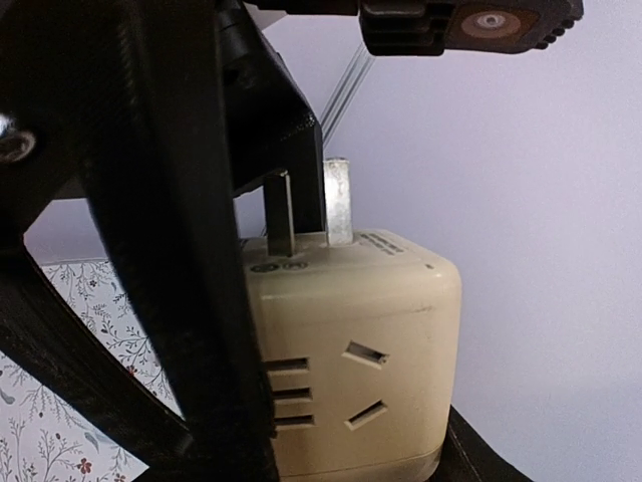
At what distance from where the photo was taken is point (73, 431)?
30.0 cm

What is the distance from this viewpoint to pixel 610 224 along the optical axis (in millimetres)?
392

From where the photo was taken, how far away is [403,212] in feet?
2.104

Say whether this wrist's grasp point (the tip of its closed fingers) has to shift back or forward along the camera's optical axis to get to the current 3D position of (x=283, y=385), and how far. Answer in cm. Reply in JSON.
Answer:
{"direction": "back", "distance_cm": 3.9}

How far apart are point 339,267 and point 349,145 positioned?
69.2 centimetres

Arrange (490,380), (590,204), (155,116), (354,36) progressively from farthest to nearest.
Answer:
1. (354,36)
2. (490,380)
3. (590,204)
4. (155,116)

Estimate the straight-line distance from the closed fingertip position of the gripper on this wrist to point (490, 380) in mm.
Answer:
563

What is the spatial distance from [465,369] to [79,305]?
0.674 m

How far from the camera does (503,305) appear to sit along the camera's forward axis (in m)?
0.516

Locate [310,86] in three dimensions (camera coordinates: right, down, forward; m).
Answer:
(-0.025, -0.312, 0.655)

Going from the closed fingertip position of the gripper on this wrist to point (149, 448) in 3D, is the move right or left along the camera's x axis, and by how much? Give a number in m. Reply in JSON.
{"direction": "left", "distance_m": 0.029}

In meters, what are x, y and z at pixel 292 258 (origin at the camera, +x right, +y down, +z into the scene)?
(-0.006, 0.004, 0.067)

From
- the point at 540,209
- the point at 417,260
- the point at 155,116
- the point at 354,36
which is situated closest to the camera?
the point at 155,116

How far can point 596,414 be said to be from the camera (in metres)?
0.389

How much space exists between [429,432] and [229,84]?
3.49 inches

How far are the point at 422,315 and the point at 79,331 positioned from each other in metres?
0.058

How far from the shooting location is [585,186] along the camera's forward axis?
41.6 centimetres

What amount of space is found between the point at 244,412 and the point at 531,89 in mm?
616

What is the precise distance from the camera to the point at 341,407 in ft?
0.186

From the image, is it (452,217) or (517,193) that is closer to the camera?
(517,193)

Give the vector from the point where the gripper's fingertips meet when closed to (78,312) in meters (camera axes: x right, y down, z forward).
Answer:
(-0.385, 0.063, 0.343)

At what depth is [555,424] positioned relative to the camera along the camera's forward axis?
1.436ft

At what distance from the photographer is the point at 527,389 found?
479mm

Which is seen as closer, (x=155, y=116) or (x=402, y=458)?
(x=155, y=116)

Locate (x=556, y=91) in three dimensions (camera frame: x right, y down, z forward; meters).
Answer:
(0.381, -0.239, 0.431)

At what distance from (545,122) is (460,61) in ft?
0.635

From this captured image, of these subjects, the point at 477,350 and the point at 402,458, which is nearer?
the point at 402,458
